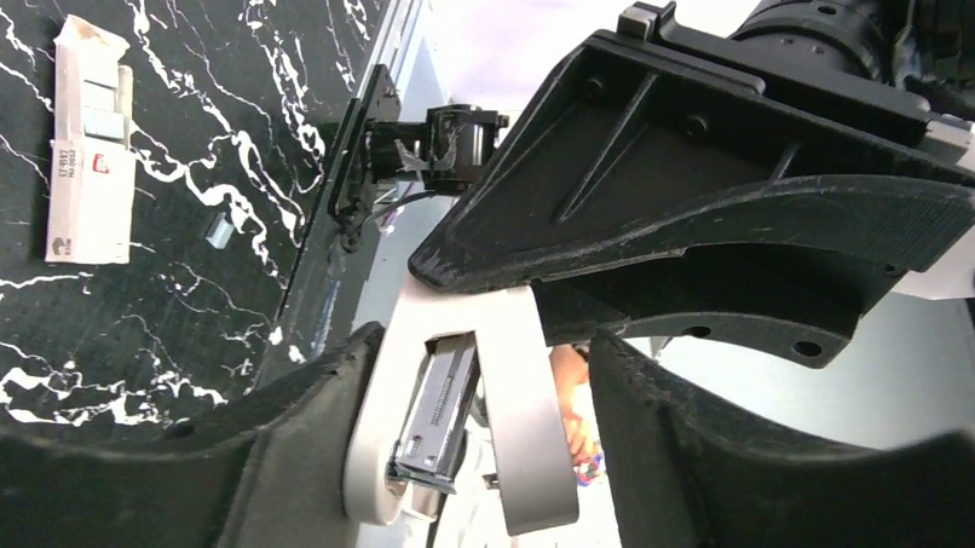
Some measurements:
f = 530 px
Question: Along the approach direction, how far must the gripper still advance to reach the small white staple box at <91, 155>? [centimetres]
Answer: 10.3 centimetres

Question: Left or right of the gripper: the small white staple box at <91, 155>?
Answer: left

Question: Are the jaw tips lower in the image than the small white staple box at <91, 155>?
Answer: yes

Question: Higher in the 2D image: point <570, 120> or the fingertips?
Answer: point <570, 120>

